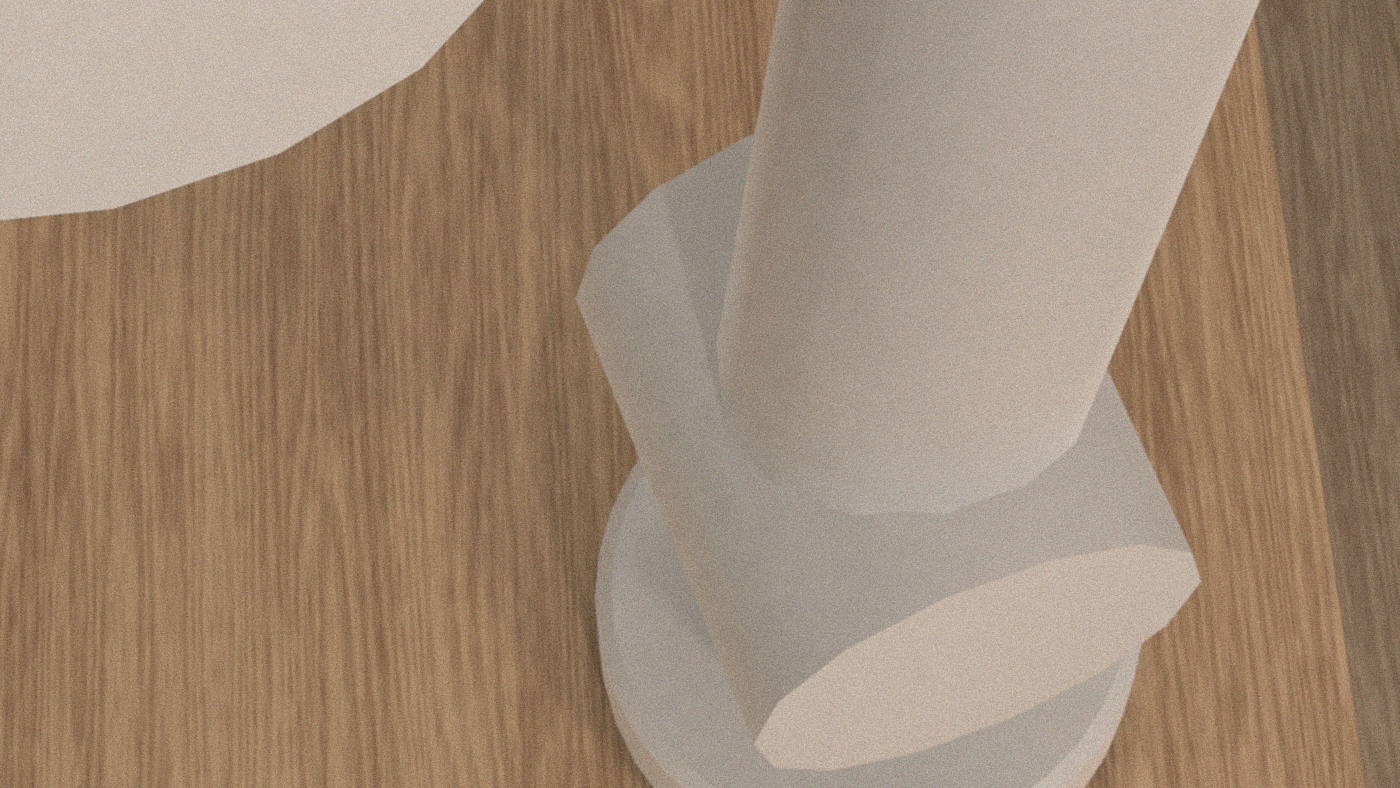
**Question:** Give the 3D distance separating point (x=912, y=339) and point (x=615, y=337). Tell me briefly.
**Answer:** Roughly 13.3 cm.

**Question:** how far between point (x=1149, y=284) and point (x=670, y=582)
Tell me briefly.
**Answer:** My estimate is 15.7 cm.

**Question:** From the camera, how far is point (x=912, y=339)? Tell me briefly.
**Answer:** That's 62.3 cm.

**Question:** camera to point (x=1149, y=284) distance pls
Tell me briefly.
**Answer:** 90.2 cm or so.

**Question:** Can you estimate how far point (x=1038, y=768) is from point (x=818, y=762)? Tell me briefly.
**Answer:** Somewhere around 8.4 cm.

